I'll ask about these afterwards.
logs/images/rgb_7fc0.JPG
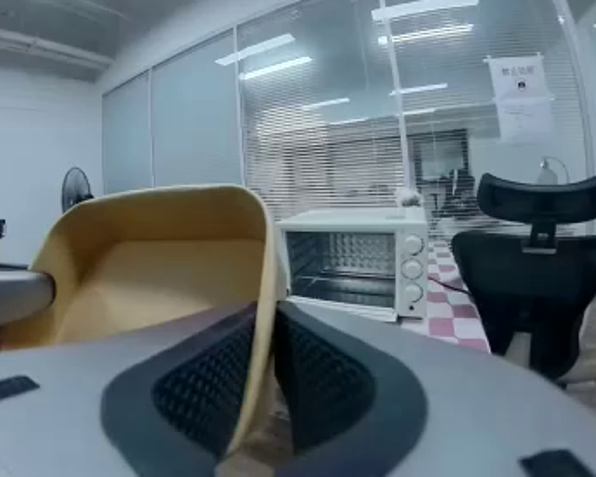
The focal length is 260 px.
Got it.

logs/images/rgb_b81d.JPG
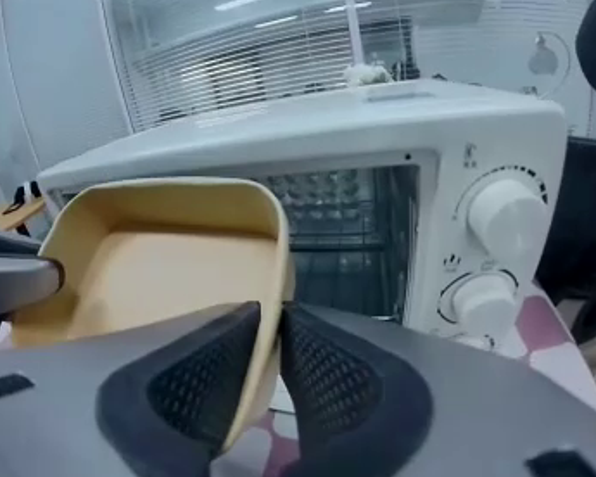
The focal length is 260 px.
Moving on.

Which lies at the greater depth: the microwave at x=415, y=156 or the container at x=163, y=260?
The container.

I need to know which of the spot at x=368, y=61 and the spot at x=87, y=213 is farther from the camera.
The spot at x=368, y=61, it's more distant.

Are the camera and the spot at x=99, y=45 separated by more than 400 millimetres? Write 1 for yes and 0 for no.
1

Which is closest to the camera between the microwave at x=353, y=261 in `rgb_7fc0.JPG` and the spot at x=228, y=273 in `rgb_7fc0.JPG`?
The spot at x=228, y=273 in `rgb_7fc0.JPG` is closer to the camera.

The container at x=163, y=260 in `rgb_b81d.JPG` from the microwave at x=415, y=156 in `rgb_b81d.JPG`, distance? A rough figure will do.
It comes to 157 millimetres.

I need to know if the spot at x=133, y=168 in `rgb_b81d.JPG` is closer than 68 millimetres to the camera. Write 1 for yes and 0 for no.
0

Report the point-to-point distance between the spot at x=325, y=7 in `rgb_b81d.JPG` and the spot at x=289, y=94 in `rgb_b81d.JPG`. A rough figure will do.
Roughly 337 millimetres.

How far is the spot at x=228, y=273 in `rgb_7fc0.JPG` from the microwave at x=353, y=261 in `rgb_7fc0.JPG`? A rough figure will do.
approx 850 millimetres

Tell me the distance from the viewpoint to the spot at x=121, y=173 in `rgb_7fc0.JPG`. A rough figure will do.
2435 millimetres from the camera.

